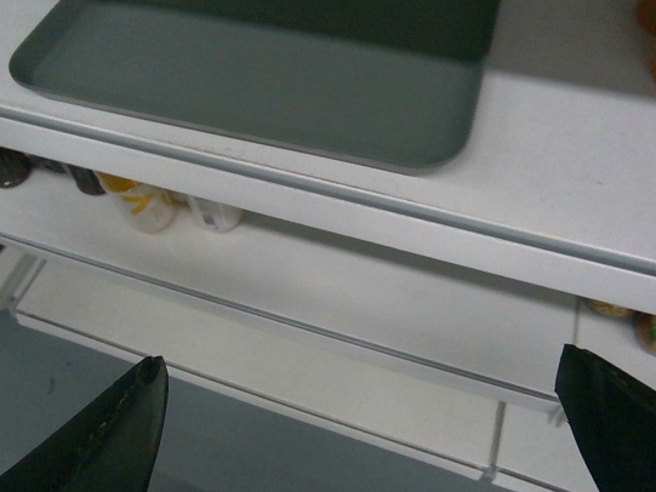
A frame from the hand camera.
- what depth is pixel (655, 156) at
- It's 12.8 inches away.
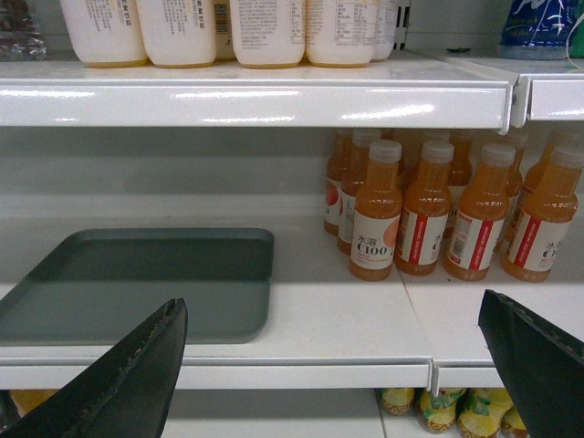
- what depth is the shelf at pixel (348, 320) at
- It's 18.5 inches away.
